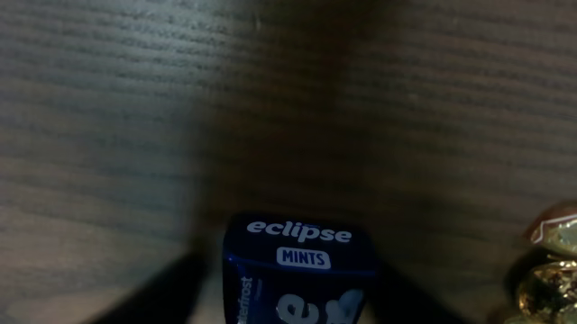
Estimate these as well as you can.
As far as I can tell, the point at column 245, row 201 is 89mm from the camera.
As far as I can tell, the point at column 173, row 54 is 73mm from the camera.
As far as I can tell, the point at column 519, row 191 is 89mm from the camera.
As far as I can tell, the point at column 302, row 308 is 72mm from the camera.
As far as I can tell, the point at column 188, row 249 is 95mm from the camera.
As far as I can tell, the point at column 520, row 47 is 74mm from the camera.
From the viewpoint of this photo, the point at column 194, row 184 is 86mm away.
The distance separating the point at column 194, row 184 and the point at column 245, row 201 is roughly 16mm.
